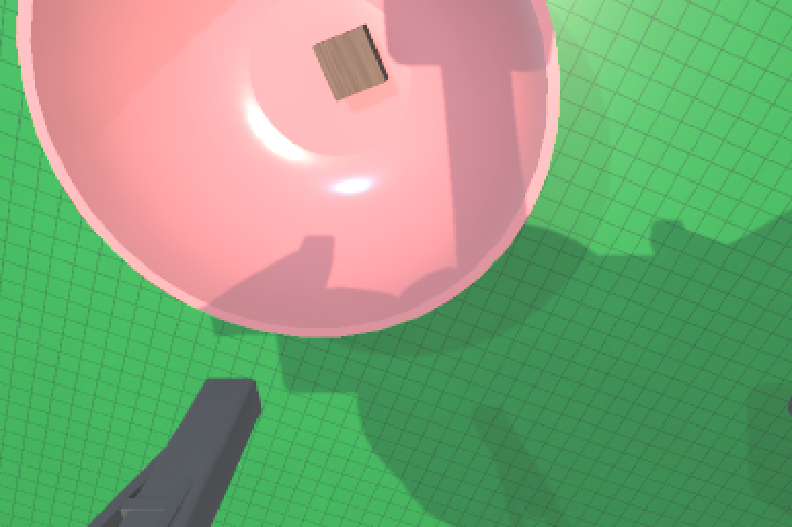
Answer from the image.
As shown by the wrist cam, the gripper reaches the block in aim by moving up.
From the fingertips, the distance to the spot at pixel (751, 390) comes to 17.8 centimetres.
The side offset from the fingertips to the block works out to 4.4 centimetres left.
